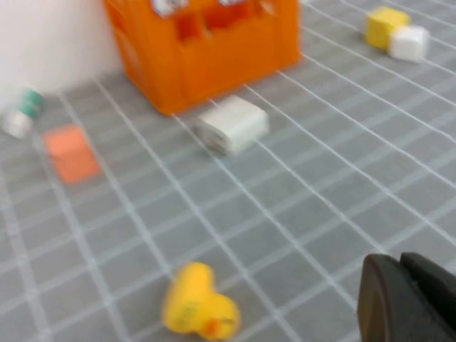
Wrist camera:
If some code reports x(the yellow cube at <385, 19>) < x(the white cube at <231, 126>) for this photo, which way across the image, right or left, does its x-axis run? left
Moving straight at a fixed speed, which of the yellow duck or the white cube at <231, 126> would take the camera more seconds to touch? the white cube
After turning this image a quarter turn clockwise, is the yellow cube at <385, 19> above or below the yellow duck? below
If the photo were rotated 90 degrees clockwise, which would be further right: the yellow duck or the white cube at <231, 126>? the white cube
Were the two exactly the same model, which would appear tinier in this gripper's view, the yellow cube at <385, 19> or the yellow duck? the yellow cube
